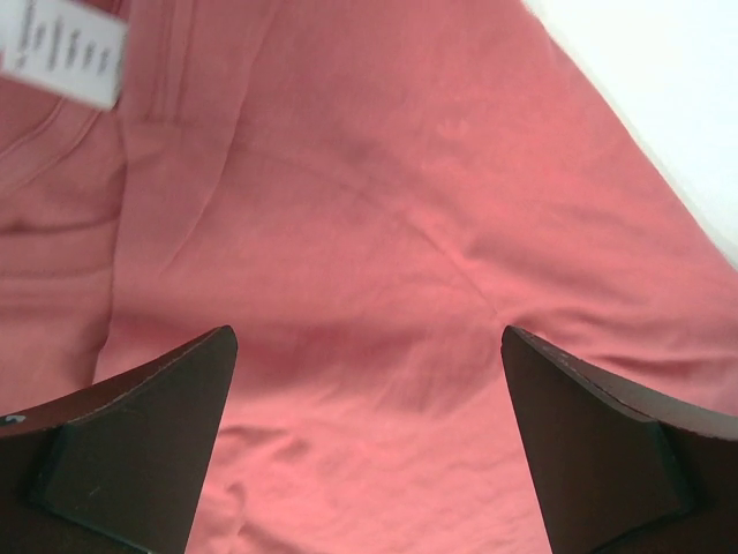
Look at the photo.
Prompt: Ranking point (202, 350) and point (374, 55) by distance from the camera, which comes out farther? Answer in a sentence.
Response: The farther one is point (374, 55).

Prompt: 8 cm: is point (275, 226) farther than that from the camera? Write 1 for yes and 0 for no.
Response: 1

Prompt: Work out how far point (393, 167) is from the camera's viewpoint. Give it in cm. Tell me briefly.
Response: Somewhere near 18.8 cm.

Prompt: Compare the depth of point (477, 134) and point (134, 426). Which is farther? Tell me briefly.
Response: Farther: point (477, 134)

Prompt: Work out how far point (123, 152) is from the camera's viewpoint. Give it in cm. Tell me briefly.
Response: About 16.2 cm.

